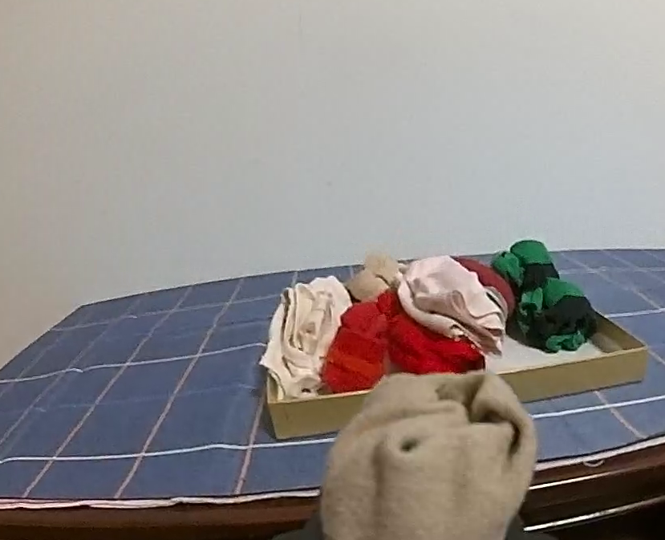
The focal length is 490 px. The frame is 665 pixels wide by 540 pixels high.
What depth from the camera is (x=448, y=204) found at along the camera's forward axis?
803 mm

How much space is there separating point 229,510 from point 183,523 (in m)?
0.032

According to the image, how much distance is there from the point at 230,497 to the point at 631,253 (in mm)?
809

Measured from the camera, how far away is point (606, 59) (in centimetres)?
72.0

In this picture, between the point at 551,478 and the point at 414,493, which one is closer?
the point at 414,493

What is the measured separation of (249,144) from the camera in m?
0.788

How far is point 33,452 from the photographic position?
13.90 inches

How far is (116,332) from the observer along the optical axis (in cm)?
64.8

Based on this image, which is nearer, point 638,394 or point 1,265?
point 638,394

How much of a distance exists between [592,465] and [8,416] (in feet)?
1.794

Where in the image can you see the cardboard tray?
(507, 385)

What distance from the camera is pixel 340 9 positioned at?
28.59 inches

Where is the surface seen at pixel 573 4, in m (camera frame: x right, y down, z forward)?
(0.388, -0.494, 0.699)

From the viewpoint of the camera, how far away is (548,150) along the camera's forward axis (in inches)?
30.32

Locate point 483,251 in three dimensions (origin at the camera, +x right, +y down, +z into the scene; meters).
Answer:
(0.258, -0.037, 0.822)

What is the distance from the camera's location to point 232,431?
0.354m

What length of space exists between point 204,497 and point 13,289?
82.6 cm

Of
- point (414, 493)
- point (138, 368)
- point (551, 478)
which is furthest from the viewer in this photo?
point (138, 368)
